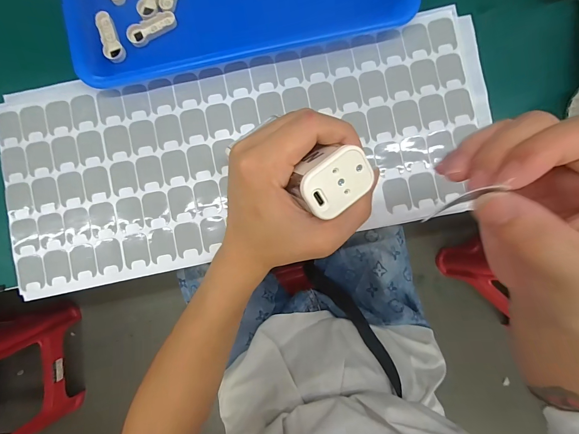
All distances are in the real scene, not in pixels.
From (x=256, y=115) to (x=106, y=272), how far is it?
216mm

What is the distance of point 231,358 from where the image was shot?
44.3 centimetres

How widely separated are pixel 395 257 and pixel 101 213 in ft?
1.283

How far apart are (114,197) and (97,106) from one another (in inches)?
3.69

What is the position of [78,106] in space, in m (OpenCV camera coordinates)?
(-0.215, -0.112, 0.293)

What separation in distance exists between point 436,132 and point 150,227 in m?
0.300

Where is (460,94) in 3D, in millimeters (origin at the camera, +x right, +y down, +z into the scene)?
(169, -122, 315)

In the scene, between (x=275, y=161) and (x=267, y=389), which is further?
(x=267, y=389)

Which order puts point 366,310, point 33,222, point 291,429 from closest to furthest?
1. point 33,222
2. point 291,429
3. point 366,310

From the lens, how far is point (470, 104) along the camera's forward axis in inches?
12.39

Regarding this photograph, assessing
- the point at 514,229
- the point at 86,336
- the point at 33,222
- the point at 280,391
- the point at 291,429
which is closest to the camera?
the point at 514,229

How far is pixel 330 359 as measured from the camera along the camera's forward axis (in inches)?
16.14

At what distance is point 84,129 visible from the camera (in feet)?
0.961

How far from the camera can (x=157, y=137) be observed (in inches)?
11.73

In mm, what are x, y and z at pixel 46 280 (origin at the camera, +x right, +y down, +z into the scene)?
(-242, 63, 286)

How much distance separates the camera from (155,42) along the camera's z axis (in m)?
0.302

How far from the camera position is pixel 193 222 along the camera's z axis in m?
0.296

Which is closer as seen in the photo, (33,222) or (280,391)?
(33,222)

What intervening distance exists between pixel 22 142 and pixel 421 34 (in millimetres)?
417

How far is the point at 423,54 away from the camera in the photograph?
0.314 metres

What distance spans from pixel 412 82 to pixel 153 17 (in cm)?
26.8

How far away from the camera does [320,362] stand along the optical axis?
41.1cm

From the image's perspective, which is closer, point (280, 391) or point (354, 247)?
point (280, 391)
